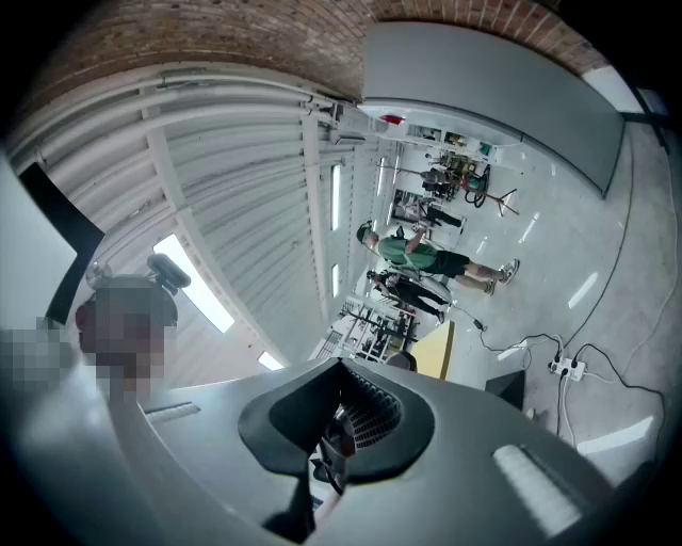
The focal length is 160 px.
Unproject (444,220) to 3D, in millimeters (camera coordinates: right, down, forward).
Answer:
(2216, -1233, 3016)

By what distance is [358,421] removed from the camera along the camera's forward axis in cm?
8.0

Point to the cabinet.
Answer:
[478, 85]

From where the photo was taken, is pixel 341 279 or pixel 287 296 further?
pixel 341 279

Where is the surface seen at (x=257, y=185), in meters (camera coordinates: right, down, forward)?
(-1.018, -1.119, 1.664)

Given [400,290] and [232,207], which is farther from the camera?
[400,290]

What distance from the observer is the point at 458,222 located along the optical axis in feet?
9.412

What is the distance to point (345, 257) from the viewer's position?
4.173m

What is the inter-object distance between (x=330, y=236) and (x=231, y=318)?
2422mm

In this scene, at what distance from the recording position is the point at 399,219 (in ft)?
13.596

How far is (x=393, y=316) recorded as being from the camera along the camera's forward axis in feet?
13.234

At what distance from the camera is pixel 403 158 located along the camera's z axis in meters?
4.201

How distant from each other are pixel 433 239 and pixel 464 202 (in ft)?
4.096

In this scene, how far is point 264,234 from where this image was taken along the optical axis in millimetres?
2064

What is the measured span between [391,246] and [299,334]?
131.06 inches

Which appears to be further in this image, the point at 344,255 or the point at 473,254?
the point at 344,255

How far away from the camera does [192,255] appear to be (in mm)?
1243

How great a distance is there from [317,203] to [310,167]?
57.9 centimetres
